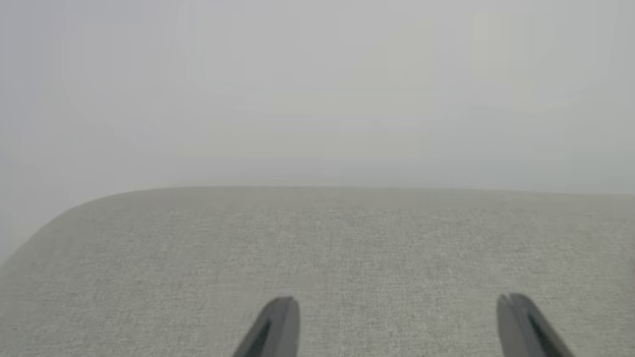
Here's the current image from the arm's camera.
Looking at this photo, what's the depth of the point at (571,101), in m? Depth: 0.56 metres.
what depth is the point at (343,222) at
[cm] It's 40 centimetres away.
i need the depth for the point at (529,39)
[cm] Roughly 53 centimetres.
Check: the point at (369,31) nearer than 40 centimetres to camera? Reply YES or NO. NO
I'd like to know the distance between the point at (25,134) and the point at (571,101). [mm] The distance is about 637 millimetres.
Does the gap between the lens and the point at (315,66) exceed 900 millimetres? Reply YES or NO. NO
